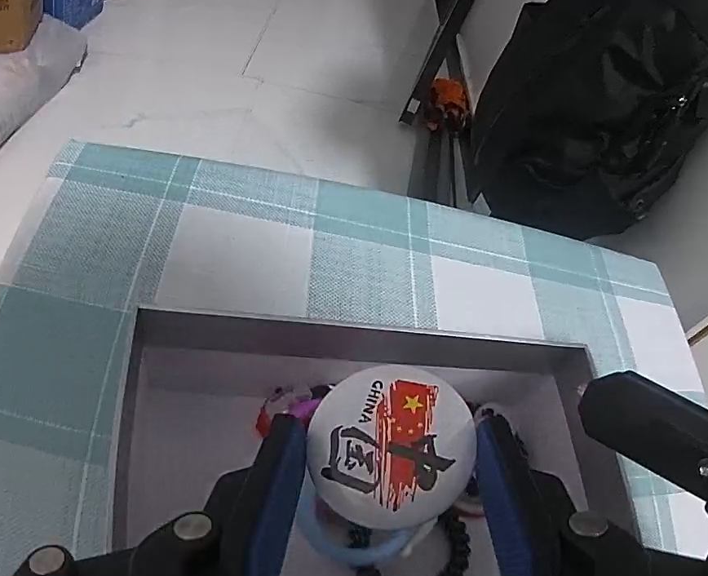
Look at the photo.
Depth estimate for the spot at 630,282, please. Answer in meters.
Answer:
Around 0.338 m.
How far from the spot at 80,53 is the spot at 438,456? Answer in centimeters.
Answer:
Somewhere around 114.7 cm.
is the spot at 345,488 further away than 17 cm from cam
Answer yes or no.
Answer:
no
